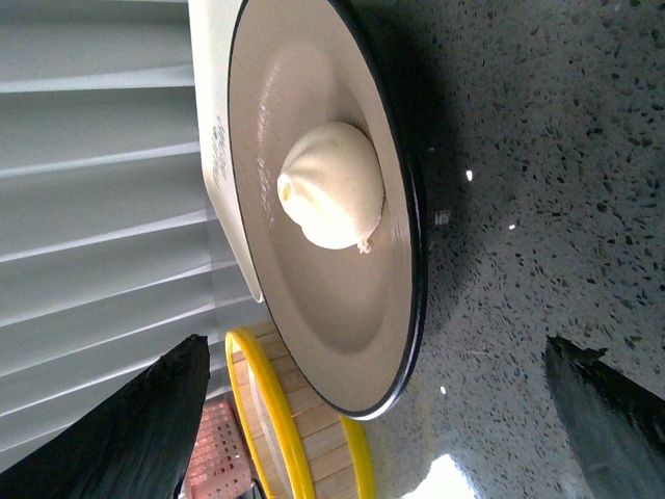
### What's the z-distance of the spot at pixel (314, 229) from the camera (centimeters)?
Roughly 18.5 centimeters.

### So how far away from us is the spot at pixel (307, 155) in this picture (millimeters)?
177 millimeters from the camera.

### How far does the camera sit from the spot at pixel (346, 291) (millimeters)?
Roughly 244 millimeters from the viewpoint.

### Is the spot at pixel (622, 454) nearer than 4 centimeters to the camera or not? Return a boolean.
false

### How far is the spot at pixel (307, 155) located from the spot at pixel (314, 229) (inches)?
About 1.3 inches.

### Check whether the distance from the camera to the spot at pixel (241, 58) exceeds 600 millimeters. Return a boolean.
false

